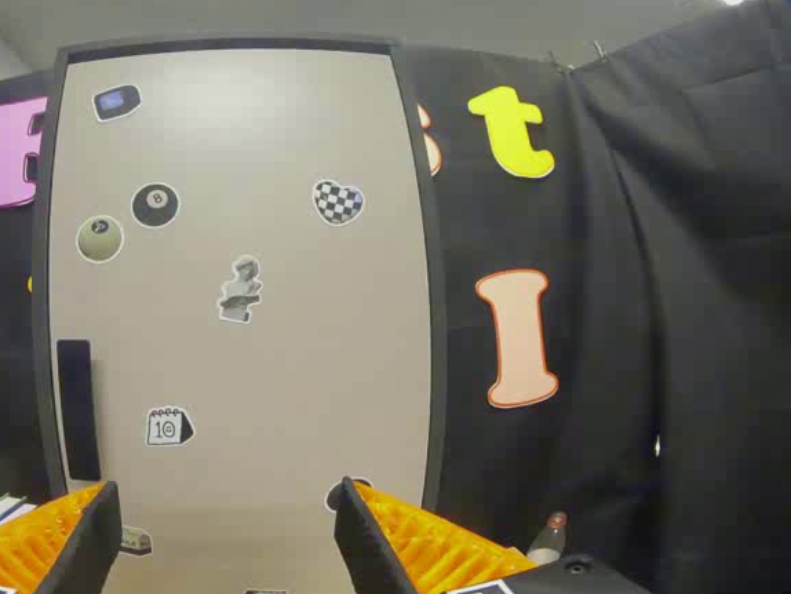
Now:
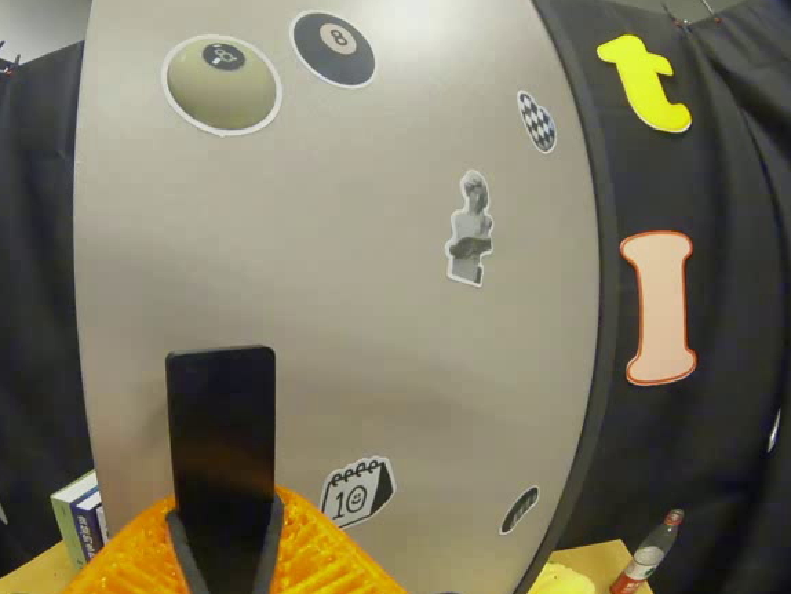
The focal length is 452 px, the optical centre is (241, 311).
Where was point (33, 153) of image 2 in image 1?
out of view
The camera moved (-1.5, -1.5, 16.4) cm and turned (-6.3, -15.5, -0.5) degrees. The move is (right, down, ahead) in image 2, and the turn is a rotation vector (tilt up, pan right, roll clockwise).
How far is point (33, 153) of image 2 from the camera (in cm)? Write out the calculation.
Match in image 1: out of view, so can't triangulate
Depth by eye ≈ 87.5 cm
